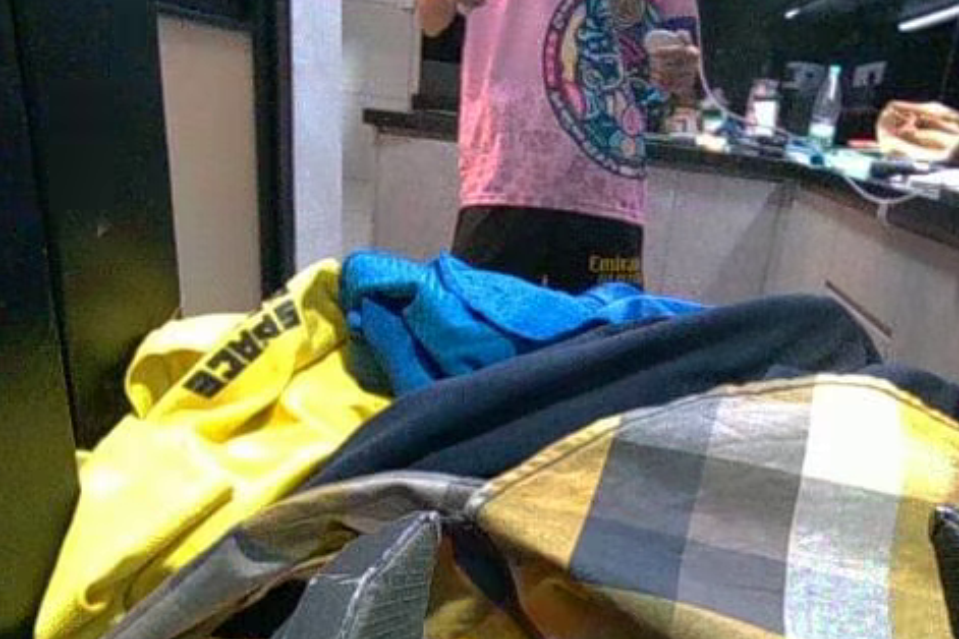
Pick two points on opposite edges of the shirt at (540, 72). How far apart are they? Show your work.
Actual span ≈ 27.9 cm
Edge pixels: (464, 64), (650, 85)
Span in the image = √((650 - 464)² + (85 - 64)²) = 187 px
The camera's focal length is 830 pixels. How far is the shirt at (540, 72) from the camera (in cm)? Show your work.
Distance from the camera = focal length · actual span / span in the image = 830 · 27.9 / 187 = 123.8 cm
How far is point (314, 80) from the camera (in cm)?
104.2
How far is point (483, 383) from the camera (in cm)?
31.6
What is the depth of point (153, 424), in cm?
35.7
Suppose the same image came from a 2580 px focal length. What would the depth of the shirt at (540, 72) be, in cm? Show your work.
Distance from the camera = focal length · actual span / span in the image = 2580 · 27.9 / 187 = 384.9 cm
